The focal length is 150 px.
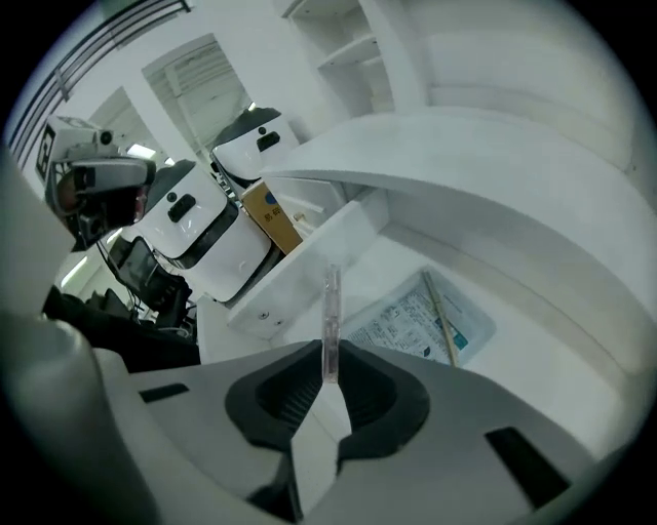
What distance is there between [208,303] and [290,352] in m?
0.14

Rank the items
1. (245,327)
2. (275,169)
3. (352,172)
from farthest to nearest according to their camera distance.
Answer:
(275,169)
(245,327)
(352,172)

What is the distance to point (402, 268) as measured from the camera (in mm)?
205

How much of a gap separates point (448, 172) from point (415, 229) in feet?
0.46

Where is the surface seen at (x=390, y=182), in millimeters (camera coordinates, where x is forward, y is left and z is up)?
(125, -55, 73)

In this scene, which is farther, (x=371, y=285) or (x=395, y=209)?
(x=395, y=209)

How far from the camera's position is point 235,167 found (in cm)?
82.2

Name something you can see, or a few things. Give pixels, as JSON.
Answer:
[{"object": "thin clear makeup packet", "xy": [332, 314]}]

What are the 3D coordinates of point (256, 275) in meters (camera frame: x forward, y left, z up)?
(1.012, 0.508, -0.082)

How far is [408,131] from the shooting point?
7.63 inches

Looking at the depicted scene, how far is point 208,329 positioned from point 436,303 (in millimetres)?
252

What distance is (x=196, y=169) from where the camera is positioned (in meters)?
0.64

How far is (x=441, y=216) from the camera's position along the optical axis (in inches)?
6.85

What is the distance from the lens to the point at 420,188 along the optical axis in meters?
0.11

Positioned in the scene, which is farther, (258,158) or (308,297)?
(258,158)

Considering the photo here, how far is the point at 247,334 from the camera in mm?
181

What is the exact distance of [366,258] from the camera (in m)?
0.24

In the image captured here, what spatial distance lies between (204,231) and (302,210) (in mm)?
740
